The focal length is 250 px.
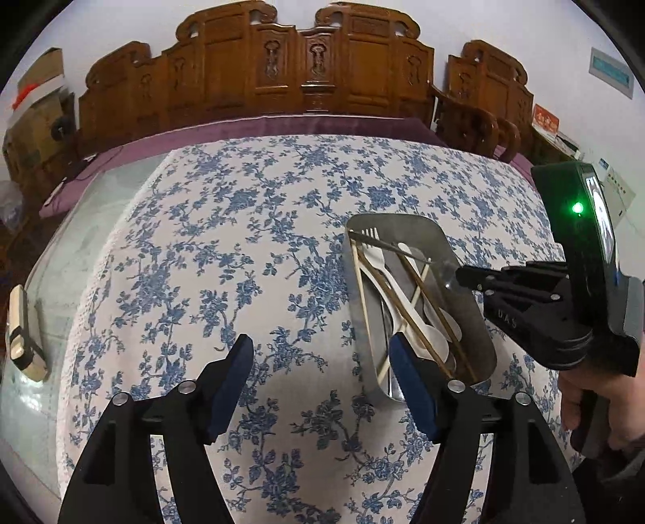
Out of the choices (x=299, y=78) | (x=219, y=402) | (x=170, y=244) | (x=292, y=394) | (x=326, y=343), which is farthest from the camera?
(x=299, y=78)

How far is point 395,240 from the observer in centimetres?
31.6

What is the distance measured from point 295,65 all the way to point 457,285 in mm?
1209

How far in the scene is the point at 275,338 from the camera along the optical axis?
0.241m

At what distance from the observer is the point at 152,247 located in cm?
30.8

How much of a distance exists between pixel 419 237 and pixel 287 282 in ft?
0.592

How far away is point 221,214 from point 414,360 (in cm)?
35.0

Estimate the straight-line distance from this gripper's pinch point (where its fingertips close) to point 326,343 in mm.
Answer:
116

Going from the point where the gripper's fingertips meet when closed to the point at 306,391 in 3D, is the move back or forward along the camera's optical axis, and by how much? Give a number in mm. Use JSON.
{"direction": "forward", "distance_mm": 81}

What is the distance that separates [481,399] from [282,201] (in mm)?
369

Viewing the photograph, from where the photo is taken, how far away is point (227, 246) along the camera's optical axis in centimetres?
31.4

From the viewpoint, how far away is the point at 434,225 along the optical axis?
28.2cm

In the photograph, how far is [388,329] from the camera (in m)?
0.250

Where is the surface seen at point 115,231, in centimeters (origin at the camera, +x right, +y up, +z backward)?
(-37.7, 7.9, -33.0)

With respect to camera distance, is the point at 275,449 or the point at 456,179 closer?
the point at 275,449

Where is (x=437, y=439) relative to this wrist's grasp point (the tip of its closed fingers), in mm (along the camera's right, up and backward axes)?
(38, -20, 68)

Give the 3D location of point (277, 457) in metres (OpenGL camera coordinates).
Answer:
(-0.038, -0.160, -0.171)

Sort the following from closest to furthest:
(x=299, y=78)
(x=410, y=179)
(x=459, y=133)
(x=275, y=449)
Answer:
(x=275, y=449) < (x=410, y=179) < (x=459, y=133) < (x=299, y=78)

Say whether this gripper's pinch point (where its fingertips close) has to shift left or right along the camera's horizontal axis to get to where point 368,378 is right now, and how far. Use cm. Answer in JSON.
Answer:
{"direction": "right", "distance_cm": 4.0}

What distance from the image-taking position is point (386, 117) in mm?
1010

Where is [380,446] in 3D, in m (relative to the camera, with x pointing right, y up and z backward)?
(0.053, -0.155, -0.180)

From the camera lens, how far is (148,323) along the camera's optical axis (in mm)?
238

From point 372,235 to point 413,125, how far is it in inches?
40.36

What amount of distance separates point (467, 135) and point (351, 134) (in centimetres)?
47.3

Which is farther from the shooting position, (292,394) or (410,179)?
(410,179)

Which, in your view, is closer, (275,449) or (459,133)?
(275,449)

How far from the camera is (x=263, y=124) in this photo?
0.897 metres
